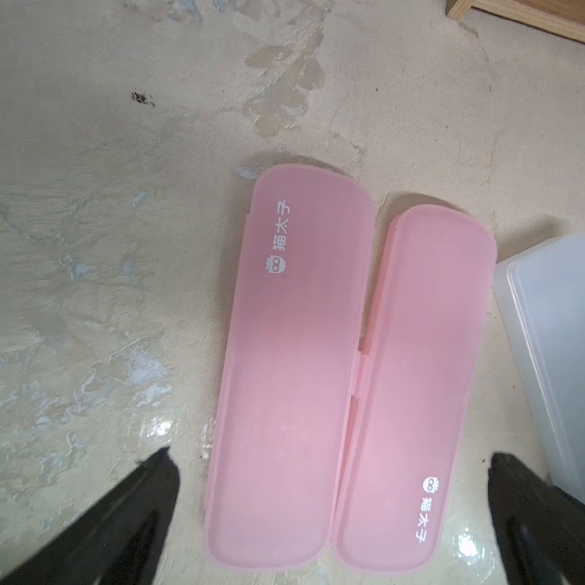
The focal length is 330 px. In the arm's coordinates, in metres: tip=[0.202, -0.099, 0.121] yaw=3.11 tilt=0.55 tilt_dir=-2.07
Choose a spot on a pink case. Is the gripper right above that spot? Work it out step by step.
Pink case: at (297, 368)
Where the gripper would land: (295, 383)
Gap right in the picture ≈ 0.002 m
Gap up in the picture ≈ 0.008 m
Picture right, in the arm's axes = (cos(yaw), sin(yaw)) = (cos(3.11), sin(3.11)) = (-1.000, 0.032)
Picture up, in the arm's axes = (-sin(yaw), cos(yaw)) = (-0.032, -1.000)
Move = gap right × picture right + gap up × picture up = 0.002 × (-1.000, 0.032) + 0.008 × (-0.032, -1.000) = (-0.002, -0.008) m
Target = tip + move = (0.202, -0.099) + (-0.002, -0.008) = (0.200, -0.107) m
Length of the move = √((-0.002)² + (-0.008)²) = 0.008 m
Lined up (within 0.02 m)? 0.008 < 0.02, so yes
